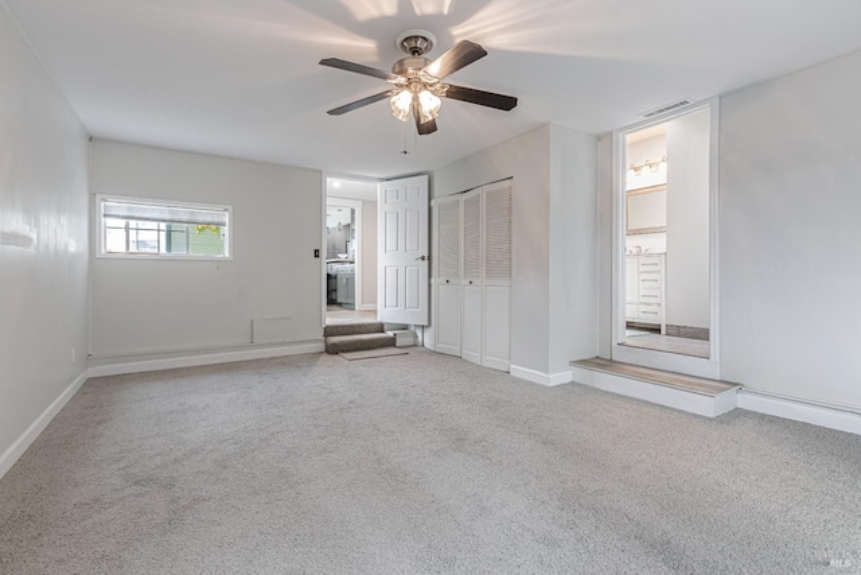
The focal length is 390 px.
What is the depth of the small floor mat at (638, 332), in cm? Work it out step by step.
Edge pixels: (625, 333), (651, 333)
Real size ≈ 34.2 cm
Size in the image = 651 − 625 = 26 px
Distance from the camera = focal length × real size / size in the image = 390 × 34.2 / 26 = 513.0 cm
